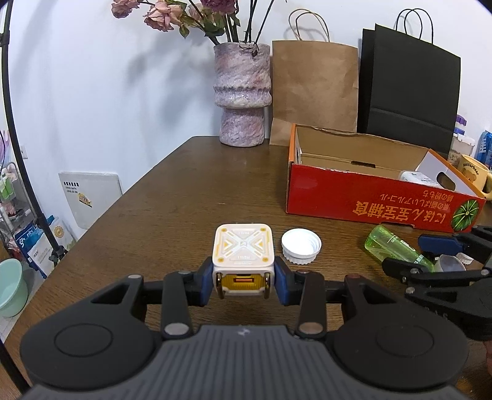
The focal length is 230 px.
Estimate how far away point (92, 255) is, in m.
0.23
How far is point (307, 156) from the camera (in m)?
0.47
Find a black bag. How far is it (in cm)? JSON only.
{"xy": [412, 86], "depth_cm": 36.0}
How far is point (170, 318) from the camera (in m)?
0.06
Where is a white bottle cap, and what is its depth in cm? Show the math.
Location: (301, 246)
Edge pixels: (281, 246), (321, 246)
Span in the image = 321 - 281 = 40 px
Actual span: about 4.1 cm
Distance = focal length * actual span / span in the image = 230 * 4.1 / 40 = 23.6 cm
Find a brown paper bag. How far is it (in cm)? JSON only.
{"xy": [317, 83], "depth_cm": 45.5}
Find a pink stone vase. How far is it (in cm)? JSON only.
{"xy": [243, 92], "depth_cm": 44.5}
